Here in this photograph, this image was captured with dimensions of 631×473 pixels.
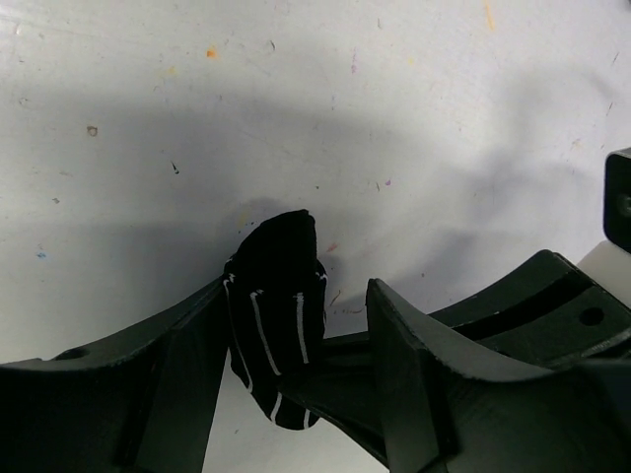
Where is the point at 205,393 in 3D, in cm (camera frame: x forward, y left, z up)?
(11.3, 3.2, -4.6)

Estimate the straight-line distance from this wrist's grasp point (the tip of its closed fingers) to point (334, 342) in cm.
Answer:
2.8

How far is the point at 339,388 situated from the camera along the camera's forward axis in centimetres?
14.5

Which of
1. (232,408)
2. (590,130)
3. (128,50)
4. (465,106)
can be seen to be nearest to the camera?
(128,50)

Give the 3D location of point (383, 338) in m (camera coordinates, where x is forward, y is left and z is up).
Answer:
(0.114, -0.020, -0.029)

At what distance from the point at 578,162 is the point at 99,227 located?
0.32 metres

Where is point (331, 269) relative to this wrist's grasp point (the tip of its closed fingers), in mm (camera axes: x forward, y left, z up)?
(33, -14, 3)

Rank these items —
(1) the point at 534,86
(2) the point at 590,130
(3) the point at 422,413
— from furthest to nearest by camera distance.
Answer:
(2) the point at 590,130
(1) the point at 534,86
(3) the point at 422,413

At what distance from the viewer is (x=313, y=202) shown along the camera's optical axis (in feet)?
0.54

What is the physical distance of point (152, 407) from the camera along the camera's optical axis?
7.7 centimetres

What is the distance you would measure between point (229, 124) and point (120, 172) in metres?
0.04

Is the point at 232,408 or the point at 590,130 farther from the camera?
the point at 590,130

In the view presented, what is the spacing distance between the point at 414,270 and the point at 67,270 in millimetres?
166

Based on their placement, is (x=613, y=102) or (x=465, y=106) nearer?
(x=465, y=106)

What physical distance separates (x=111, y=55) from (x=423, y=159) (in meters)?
0.14

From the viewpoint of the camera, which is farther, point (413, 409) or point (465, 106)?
point (465, 106)

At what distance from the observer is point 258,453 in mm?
195

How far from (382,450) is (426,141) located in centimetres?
13.9

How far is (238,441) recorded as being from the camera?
7.26 inches

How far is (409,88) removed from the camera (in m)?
0.17

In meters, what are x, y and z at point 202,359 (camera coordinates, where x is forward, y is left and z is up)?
(0.110, 0.032, -0.034)

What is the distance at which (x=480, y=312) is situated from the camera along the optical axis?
154 mm

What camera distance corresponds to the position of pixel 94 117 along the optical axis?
11.1cm

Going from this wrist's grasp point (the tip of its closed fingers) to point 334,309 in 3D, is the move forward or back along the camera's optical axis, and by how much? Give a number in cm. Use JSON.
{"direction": "forward", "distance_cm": 4.3}

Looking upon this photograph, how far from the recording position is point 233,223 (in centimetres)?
14.6

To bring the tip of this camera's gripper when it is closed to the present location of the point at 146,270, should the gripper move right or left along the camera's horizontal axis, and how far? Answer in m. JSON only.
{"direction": "left", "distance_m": 0.052}

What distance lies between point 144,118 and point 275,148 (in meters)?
0.05
